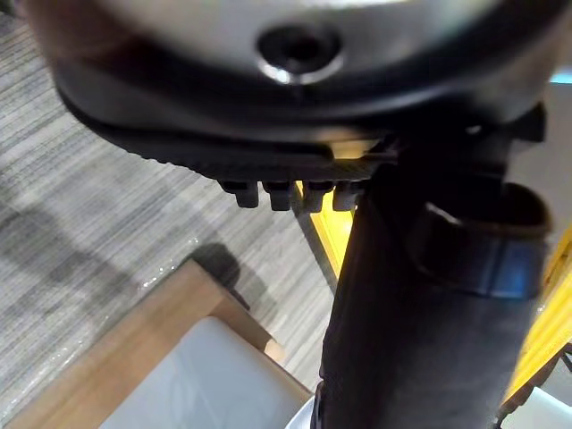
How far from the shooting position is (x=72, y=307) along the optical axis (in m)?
0.603

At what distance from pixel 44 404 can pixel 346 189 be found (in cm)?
90.9

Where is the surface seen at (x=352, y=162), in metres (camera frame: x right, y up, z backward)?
(0.014, 0.017, -0.067)

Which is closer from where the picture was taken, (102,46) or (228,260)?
(102,46)

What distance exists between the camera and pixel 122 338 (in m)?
0.664

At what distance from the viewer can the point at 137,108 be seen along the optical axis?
0.048 m

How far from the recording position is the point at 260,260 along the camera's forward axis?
958 mm

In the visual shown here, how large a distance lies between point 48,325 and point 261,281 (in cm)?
58.5

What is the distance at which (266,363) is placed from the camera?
49.2cm

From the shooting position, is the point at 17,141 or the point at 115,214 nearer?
the point at 17,141

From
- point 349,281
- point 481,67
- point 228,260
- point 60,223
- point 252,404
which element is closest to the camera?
point 481,67

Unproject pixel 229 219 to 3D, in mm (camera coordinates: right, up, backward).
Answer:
(-199, 32, -795)

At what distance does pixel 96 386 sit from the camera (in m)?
0.610

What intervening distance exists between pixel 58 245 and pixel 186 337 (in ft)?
1.041

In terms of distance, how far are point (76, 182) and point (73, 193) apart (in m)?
0.022

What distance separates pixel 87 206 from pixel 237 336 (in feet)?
1.328

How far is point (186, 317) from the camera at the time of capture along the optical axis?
633 mm

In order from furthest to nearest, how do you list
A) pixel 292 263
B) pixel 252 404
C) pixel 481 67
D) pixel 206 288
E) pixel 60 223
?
pixel 292 263, pixel 206 288, pixel 60 223, pixel 252 404, pixel 481 67

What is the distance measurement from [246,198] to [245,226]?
0.727 m

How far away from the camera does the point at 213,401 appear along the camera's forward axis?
47.6 cm

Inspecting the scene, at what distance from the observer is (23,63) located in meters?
0.419

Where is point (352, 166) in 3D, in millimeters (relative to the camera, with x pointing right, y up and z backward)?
(15, 17, -72)

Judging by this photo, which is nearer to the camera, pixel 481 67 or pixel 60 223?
pixel 481 67
